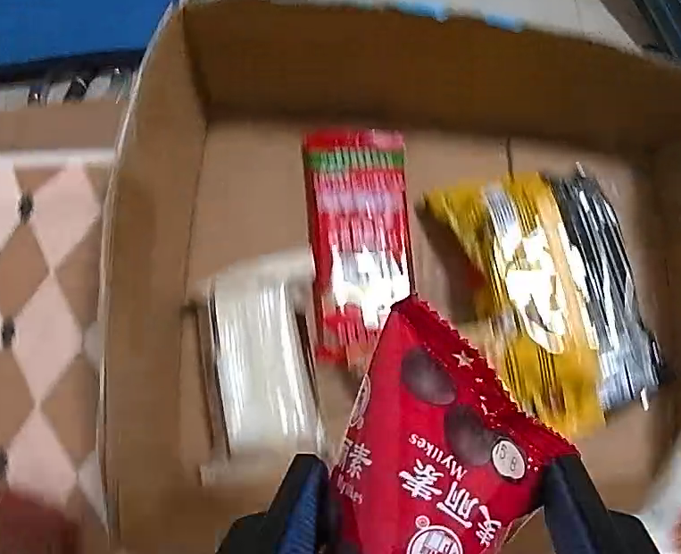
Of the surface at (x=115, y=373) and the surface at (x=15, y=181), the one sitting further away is the surface at (x=15, y=181).
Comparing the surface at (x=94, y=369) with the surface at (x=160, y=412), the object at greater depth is the surface at (x=94, y=369).
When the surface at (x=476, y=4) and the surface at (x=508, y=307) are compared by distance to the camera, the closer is the surface at (x=508, y=307).
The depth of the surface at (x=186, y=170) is 11.1 inches.
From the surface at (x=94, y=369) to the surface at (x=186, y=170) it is 4.7 inches.
